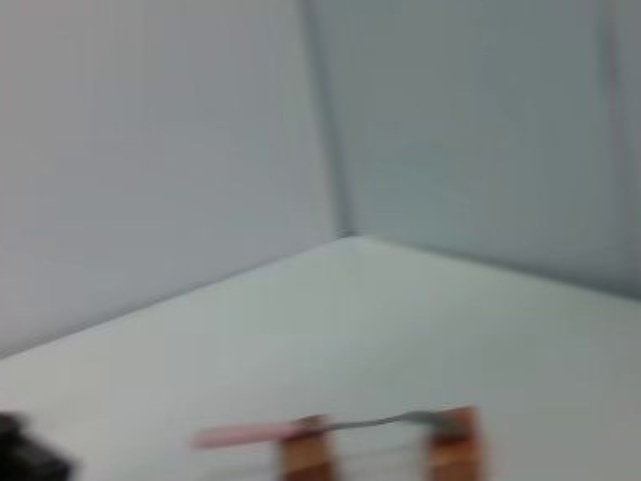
How much deeper does pixel x=325, y=75 sit in the image than pixel x=435, y=102? Answer in centimetres. Reply in plain English. How much farther pixel x=325, y=75 is than pixel x=435, y=102 from the camera: 13.8 centimetres.
Can you tell how far pixel x=237, y=35 is from the camera? Answer in centimetres. Reply in plain English. The range from the camera to pixel x=237, y=35 is 95.7 centimetres.
which of pixel x=350, y=423 and pixel x=530, y=257 does the camera see from farther away
Reply in plain English. Given pixel x=350, y=423 and pixel x=530, y=257, the farther one from the lens is pixel x=530, y=257.
How far away does pixel x=348, y=197 sit from the point where this was shot? Answer in centimetres. Reply in plain English. From where the picture was taken, pixel x=348, y=197 is about 103.7 centimetres away.
Can you measure pixel x=435, y=102 to pixel x=530, y=257? Answer in centimetres. Reply in plain English. Going straight from pixel x=435, y=102 to pixel x=530, y=257 covers 15.8 centimetres.
Distance of pixel x=137, y=77 from the lens? Answer in centimetres. Reply in plain English. From the viewpoint of this photo, pixel x=137, y=77 is 92.2 centimetres away.
